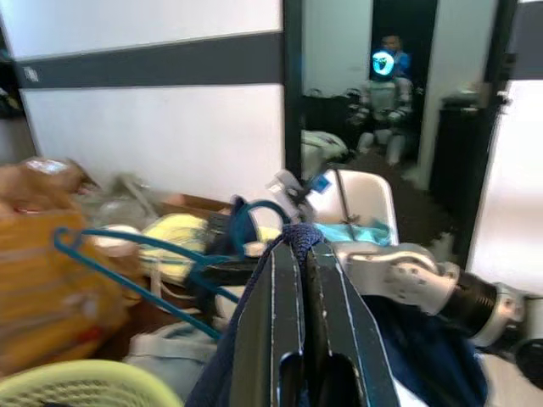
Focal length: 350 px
Between the point at (390, 332) and the point at (498, 84), the object deeper in the scene is the point at (498, 84).
From where the picture was taken, the point at (290, 348) is about 62 mm away.
Looking at the point at (38, 350) and the point at (279, 331), what sits nearer the lens is the point at (279, 331).
From the point at (38, 350) to the point at (390, 332) it is 416 mm.
By my estimate, the point at (484, 69) is 1021 mm from the camera.
From the viewpoint of this photo, the point at (280, 303) is 70 mm away.
